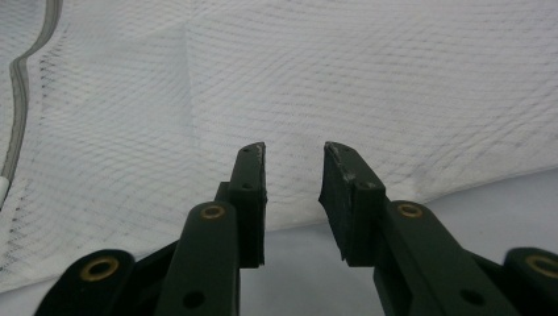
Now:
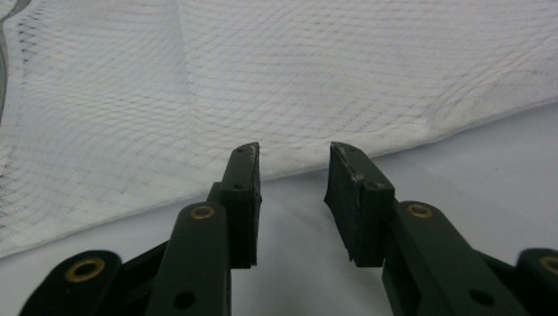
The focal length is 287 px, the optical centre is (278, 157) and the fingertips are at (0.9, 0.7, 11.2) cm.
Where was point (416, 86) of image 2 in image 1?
[408, 142]
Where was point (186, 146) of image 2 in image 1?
[187, 196]
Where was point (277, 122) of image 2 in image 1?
[274, 172]
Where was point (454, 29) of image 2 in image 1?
[448, 87]
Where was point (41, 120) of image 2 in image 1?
[56, 158]
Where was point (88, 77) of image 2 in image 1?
[101, 113]
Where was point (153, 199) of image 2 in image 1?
[154, 243]
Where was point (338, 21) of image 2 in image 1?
[337, 72]
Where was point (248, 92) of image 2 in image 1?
[248, 139]
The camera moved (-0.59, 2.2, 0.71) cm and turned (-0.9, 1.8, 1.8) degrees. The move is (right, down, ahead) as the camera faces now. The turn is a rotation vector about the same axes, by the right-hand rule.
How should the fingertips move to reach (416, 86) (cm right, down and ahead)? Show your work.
Match in image 1: (408, 142)
Lens distortion: small
Without the rotation = (408, 142) rotated by (0.9, -1.8, -1.8) degrees = (397, 134)
Shift in y = 134 − 86 = 48 px
Pixels from centre = 134 − 157 = -23 px
Depth = (focal length × move down − pixels from centre × move ahead) / shift = (287 × 2.2 − (-23) × 0.71) / 48 = (631.4 − (-16.33)) / 48 = 647.73 / 48 = 13.5 cm
Right of the camera = (x − centre x) × depth / focal length = (416 − 278) × 13.5 / 287 = 6.5 cm
Down from the camera = (y − centre y) × depth / focal length = (86 − 157) × 13.5 / 287 = -3.3 cm
From the fingertips = (right, down, depth) − fingertips = (6.5, -3.3, 13.5) − (0.9, 0.7, 11.2) = (5.6, -4.0, 2.3) cm
Between the fingers? no
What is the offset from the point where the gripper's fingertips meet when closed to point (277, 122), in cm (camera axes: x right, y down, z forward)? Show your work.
Match in image 1: (274, 172)
Lens distortion: small
Without the rotation = (274, 172) rotated by (0.9, -1.8, -1.8) degrees = (265, 168)
Shift in y = 168 − 122 = 46 px
Pixels from centre = 168 − 157 = 11 px
Depth = (focal length × move down − pixels from centre × move ahead) / shift = (287 × 2.2 − 11 × 0.71) / 46 = (631.4 − 7.81) / 46 = 623.59 / 46 = 13.6 cm
Right of the camera = (x − centre x) × depth / focal length = (277 − 278) × 13.6 / 287 = 0.0 cm
Down from the camera = (y − centre y) × depth / focal length = (122 − 157) × 13.6 / 287 = -1.7 cm
From the fingertips = (right, down, depth) − fingertips = (0.0, -1.7, 13.6) − (0.9, 0.7, 11.2) = (-0.9, -2.4, 2.4) cm
Between the fingers? no
